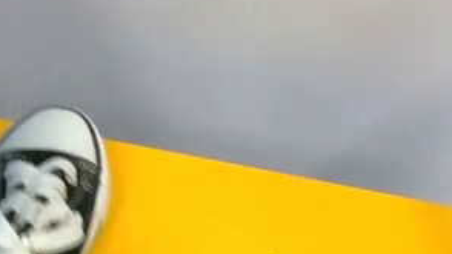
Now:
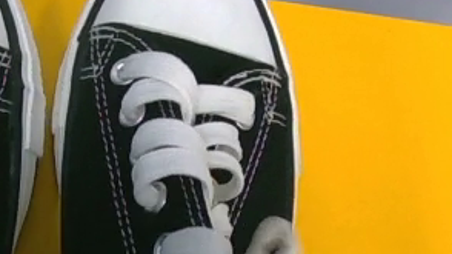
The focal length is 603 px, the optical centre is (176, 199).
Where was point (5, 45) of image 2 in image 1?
[95, 163]
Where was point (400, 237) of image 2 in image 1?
out of view
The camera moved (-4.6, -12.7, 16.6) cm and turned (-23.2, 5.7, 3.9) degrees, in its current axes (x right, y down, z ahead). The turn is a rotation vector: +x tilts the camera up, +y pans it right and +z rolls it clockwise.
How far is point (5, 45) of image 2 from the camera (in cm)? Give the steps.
In image 1: (95, 163)
Lens distortion: small
Without the rotation = (95, 163) rotated by (23.2, -5.7, -3.9) degrees = (7, -98)
Disparity in y = -98 - 45 = -143 px
Pixels from centre = -98 - 199 = -297 px
Depth = (focal length × move down - pixels from centre × move ahead) / disparity = (603 × (-12.7) - (-297) × 16.6) / (-143) = (-7658.1 - (-4930.2)) / (-143) = -2727.9 / (-143) = 19.1 cm
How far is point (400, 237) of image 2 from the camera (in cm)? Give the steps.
In image 1: out of view, so can't triangulate
Depth ≈ 24.4 cm
